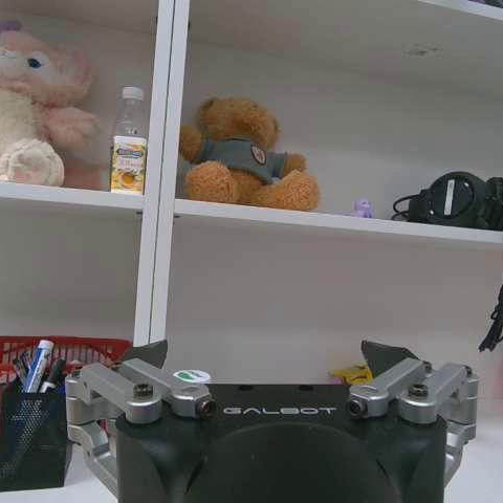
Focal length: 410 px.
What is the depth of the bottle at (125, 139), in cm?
51.9
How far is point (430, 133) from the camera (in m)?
0.871
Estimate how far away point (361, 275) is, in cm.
84.0
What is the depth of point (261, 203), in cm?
62.6
